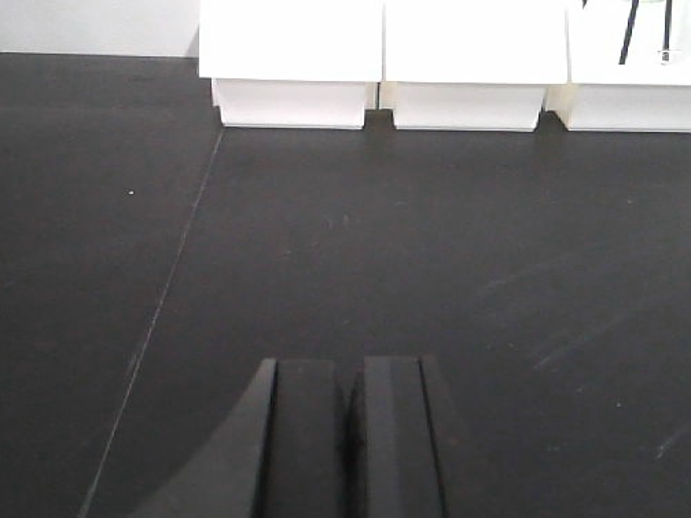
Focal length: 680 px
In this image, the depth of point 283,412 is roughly 3.9 inches.
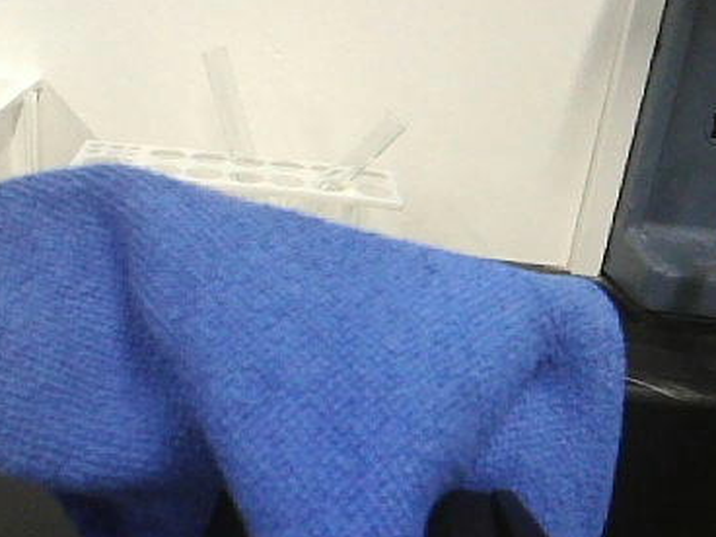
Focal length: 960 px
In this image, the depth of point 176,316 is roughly 4.2 inches.
